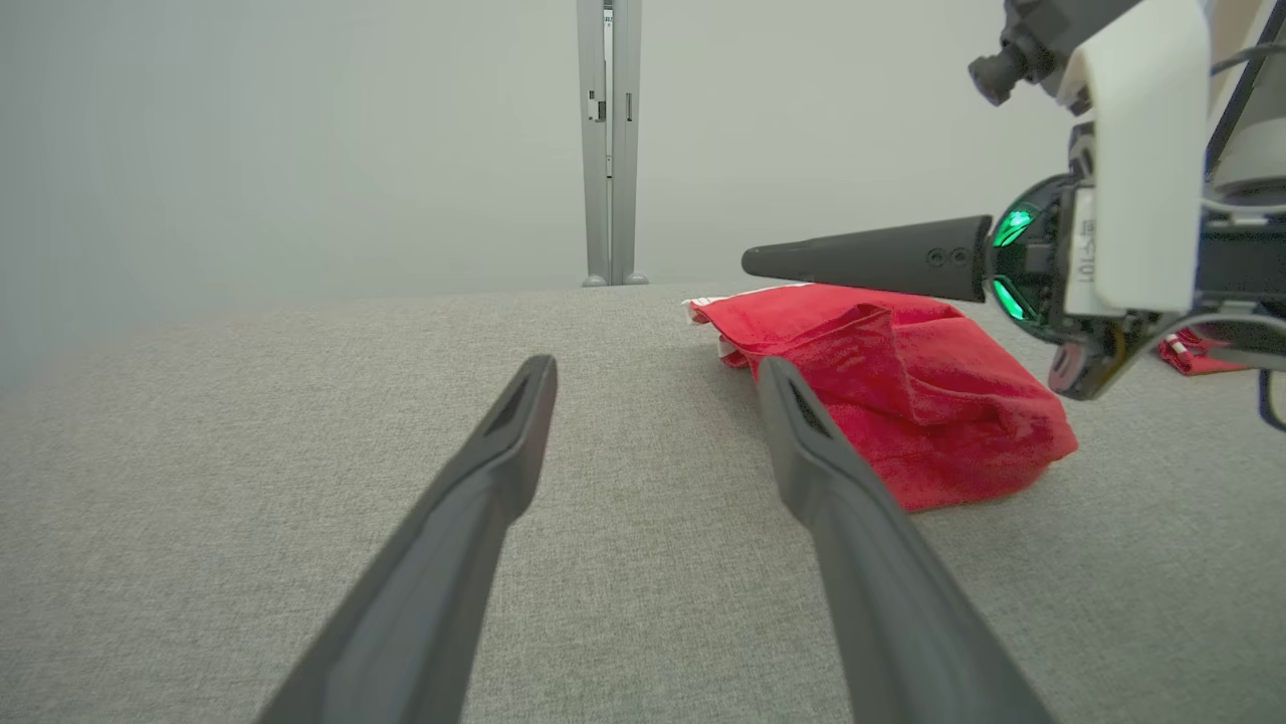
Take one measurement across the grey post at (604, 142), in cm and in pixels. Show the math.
Actual size ≈ 7.7 cm
Endpoints: (583, 143), (638, 142)
Size in pixels = sqrt((638 - 583)^2 + (143 - 142)^2) = 55 px
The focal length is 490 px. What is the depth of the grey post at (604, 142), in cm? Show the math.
Distance from the camera = focal length * actual size / size in pixels = 490 * 7.7 / 55 = 68.6 cm
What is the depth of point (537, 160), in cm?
67.4
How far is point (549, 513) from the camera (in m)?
0.226
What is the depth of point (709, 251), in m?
0.794
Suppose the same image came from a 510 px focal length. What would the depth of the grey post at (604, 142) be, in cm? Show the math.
Distance from the camera = focal length * actual size / size in pixels = 510 * 7.7 / 55 = 71.4 cm
